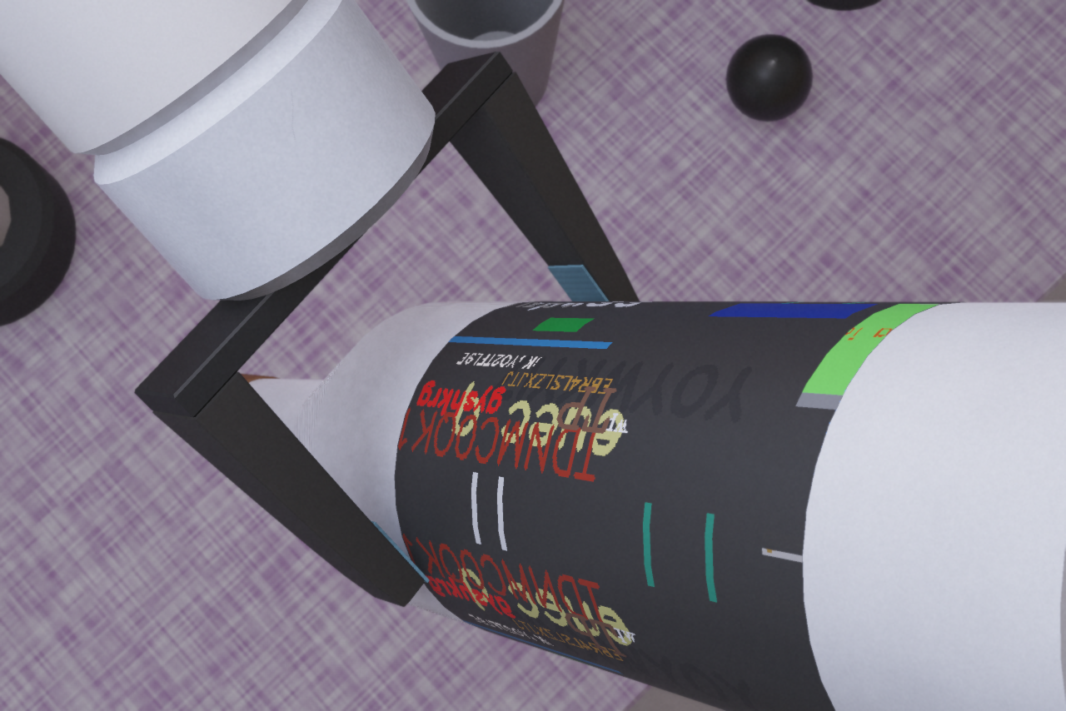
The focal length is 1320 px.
Distance from pixel column 550, row 9 to the bottle at column 725, row 489, in inches? Round it. Digits only.
Answer:
14
Can you tell me whether the bottle at column 725, row 489 or the ball at column 769, row 77 is closer to the camera?
Answer:
bottle
So how far is the ball at column 769, row 77 from pixel column 31, row 174, in inches? Round it. Digits only.
Answer:
13
Checking: how far is pixel column 147, row 255 from my camera right now, in inches? Round it. Digits only.
Answer:
25
